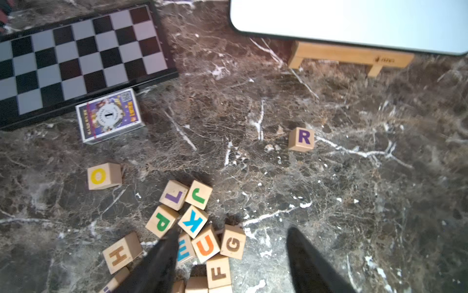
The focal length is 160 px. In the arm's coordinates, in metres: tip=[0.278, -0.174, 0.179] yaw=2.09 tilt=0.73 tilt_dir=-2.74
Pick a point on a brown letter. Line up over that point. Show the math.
Brown letter: at (233, 248)
Where the gripper would land: (219, 205)
Gap right in the image ≈ 0.017 m
Gap up in the image ≈ -0.049 m
Image right, in the arm's axes = (cos(yaw), sin(yaw)) = (cos(2.09), sin(2.09)) = (-0.496, 0.868)
Image up, in the arm's axes = (-sin(yaw), cos(yaw)) = (-0.868, -0.496)
Move = gap right × image right + gap up × image up = 0.017 × (-0.496, 0.868) + (-0.049) × (-0.868, -0.496) = (0.034, 0.039) m
New position = tip + move = (0.278, -0.174) + (0.034, 0.039) = (0.312, -0.135) m
Length of the move = √(0.034² + 0.039²) = 0.052 m
Already lined up (within 0.02 m)? 0.052 ≥ 0.02, so no
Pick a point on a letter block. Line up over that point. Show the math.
Letter block: at (125, 249)
Where the gripper would land: (219, 205)
Gap right in the image ≈ -0.121 m
Gap up in the image ≈ -0.047 m
Image right, in the arm's axes = (cos(yaw), sin(yaw)) = (cos(2.09), sin(2.09)) = (-0.496, 0.868)
Image up, in the arm's axes = (-sin(yaw), cos(yaw)) = (-0.868, -0.496)
Move = gap right × image right + gap up × image up = -0.121 × (-0.496, 0.868) + (-0.047) × (-0.868, -0.496) = (0.101, -0.082) m
New position = tip + move = (0.278, -0.174) + (0.101, -0.082) = (0.379, -0.256) m
Length of the move = √(0.101² + (-0.082)²) = 0.130 m
Already lined up (within 0.02 m)? 0.130 ≥ 0.02, so no
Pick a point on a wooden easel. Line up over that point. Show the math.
Wooden easel: at (377, 58)
Where the gripper would land: (219, 205)
Gap right in the image ≈ 0.253 m
Gap up in the image ≈ 0.213 m
Image right, in the arm's axes = (cos(yaw), sin(yaw)) = (cos(2.09), sin(2.09)) = (-0.496, 0.868)
Image up, in the arm's axes = (-sin(yaw), cos(yaw)) = (-0.868, -0.496)
Move = gap right × image right + gap up × image up = 0.253 × (-0.496, 0.868) + 0.213 × (-0.868, -0.496) = (-0.310, 0.114) m
New position = tip + move = (0.278, -0.174) + (-0.310, 0.114) = (-0.032, -0.060) m
Length of the move = √((-0.310)² + 0.114²) = 0.330 m
Already lined up (within 0.02 m)? 0.330 ≥ 0.02, so no
